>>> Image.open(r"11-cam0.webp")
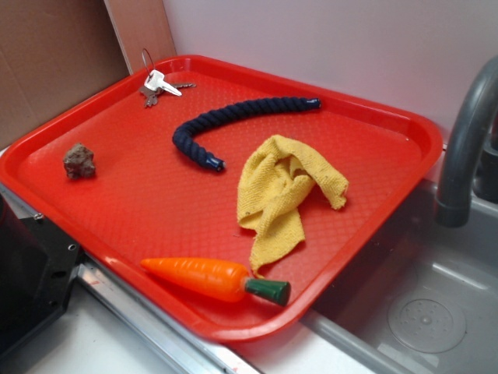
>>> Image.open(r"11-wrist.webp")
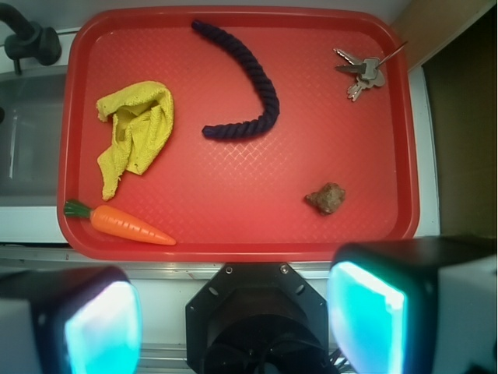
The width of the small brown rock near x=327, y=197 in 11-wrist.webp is 0.030 meters.
